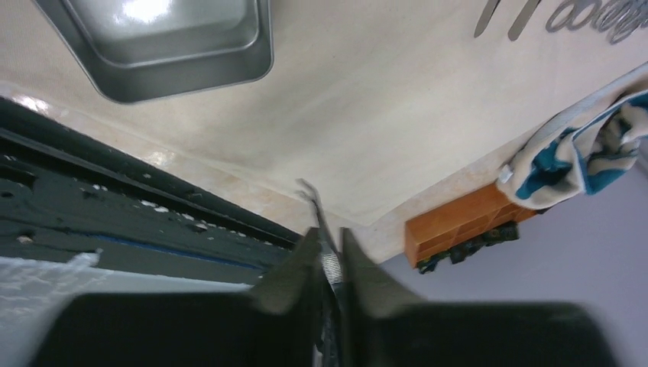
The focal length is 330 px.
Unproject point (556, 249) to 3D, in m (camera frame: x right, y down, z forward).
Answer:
(0.553, 0.160, 0.795)

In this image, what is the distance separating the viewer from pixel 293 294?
71mm

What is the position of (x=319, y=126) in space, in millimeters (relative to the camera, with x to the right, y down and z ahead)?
(-9, -49, 284)

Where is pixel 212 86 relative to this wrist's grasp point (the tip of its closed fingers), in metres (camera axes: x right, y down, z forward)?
(-0.064, -0.072, 0.030)

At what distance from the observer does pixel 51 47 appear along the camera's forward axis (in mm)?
155

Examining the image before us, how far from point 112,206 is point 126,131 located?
0.319 feet

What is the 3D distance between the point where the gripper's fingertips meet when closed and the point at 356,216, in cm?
36.0

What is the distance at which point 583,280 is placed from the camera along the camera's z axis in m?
0.755

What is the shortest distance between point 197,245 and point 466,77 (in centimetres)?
34.4

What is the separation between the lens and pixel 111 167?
0.257 meters

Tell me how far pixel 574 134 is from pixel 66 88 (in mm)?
592

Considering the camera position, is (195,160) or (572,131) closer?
(195,160)

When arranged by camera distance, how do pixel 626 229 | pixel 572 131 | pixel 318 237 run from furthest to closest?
1. pixel 626 229
2. pixel 572 131
3. pixel 318 237

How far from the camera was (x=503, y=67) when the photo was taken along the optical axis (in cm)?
30.9

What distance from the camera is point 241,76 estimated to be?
0.184m

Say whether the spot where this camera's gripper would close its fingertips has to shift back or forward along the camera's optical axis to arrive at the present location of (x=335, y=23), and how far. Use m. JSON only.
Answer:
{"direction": "forward", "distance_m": 0.052}

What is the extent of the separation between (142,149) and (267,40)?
0.413ft

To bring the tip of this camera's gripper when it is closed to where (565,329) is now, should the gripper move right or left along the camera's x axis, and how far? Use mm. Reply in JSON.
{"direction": "right", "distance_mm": 22}

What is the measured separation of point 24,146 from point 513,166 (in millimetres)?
601

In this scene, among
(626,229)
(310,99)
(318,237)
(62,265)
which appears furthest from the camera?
(626,229)

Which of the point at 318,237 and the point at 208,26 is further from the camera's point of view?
the point at 208,26

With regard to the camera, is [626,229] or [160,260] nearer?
[160,260]

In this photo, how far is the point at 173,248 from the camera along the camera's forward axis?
14.80 inches

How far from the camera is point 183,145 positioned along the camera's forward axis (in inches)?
9.55

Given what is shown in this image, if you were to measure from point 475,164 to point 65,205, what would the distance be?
0.505 meters

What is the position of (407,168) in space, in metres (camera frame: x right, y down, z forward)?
(0.101, -0.020, 0.428)

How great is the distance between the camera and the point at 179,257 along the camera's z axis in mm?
395
